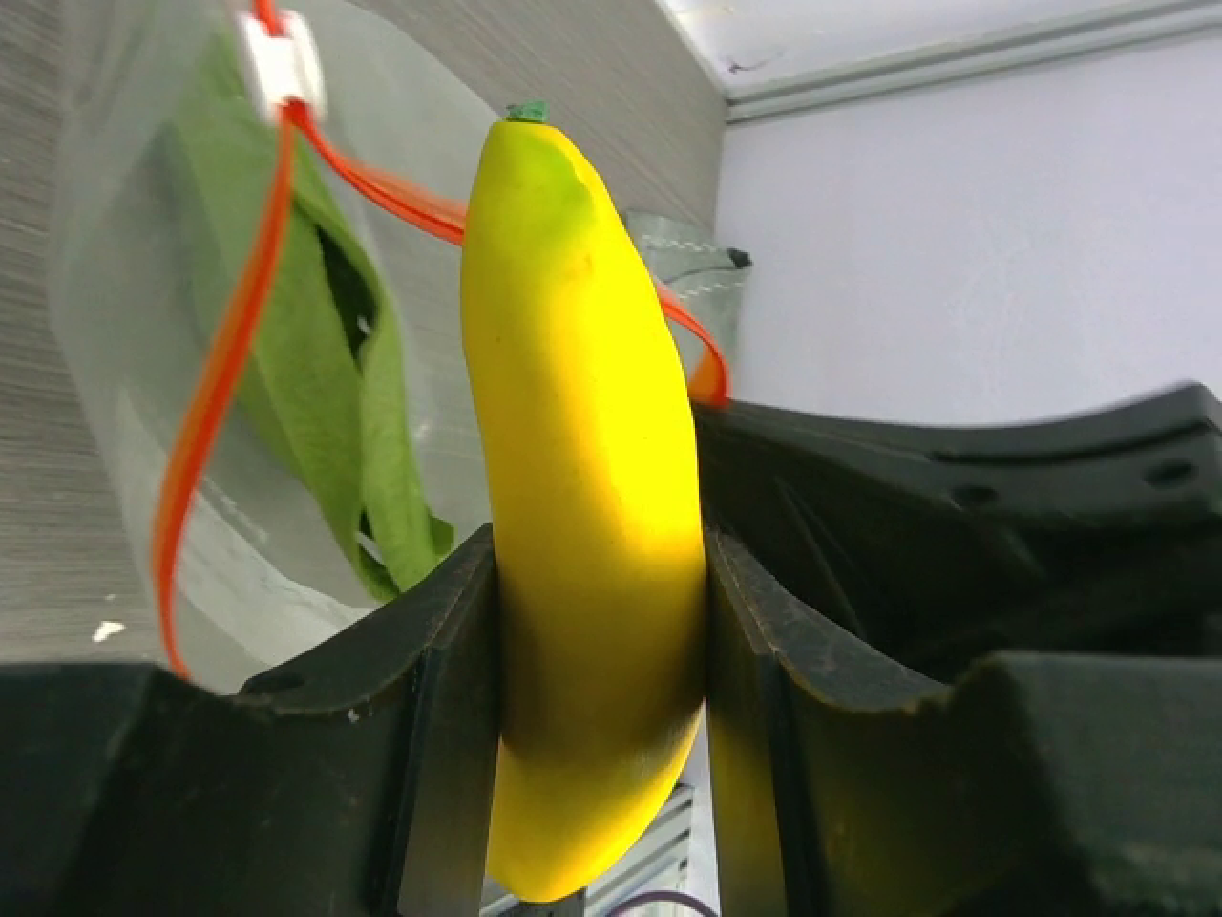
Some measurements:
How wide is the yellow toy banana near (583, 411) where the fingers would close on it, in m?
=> 0.032 m
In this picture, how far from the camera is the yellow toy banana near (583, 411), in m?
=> 0.104 m
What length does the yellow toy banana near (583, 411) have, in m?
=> 0.122 m
